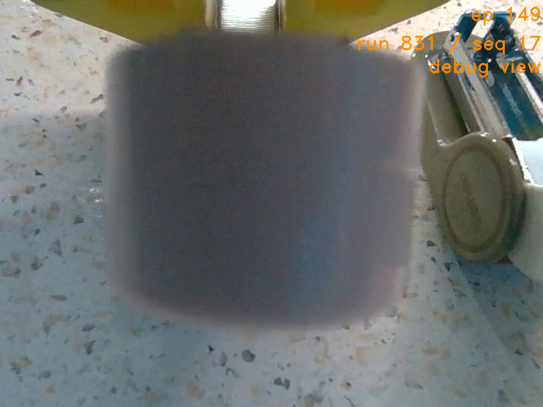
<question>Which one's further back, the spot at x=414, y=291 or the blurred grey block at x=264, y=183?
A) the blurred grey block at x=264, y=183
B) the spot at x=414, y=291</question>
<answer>B)</answer>
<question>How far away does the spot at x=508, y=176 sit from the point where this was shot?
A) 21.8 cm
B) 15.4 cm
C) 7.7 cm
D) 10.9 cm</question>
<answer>C)</answer>
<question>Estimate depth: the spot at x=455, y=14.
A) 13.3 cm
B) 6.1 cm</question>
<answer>A)</answer>
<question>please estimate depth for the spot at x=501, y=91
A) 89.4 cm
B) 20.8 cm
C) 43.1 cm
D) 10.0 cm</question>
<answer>D)</answer>
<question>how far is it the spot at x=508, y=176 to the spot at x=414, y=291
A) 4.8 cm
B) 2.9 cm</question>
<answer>B)</answer>
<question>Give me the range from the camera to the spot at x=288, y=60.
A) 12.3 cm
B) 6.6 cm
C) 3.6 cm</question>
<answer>B)</answer>
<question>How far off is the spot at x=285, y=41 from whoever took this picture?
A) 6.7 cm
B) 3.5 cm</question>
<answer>A)</answer>
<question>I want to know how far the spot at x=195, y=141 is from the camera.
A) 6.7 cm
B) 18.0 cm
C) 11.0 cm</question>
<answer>A)</answer>
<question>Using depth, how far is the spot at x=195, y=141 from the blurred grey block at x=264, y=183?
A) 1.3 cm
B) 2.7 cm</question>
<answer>A)</answer>
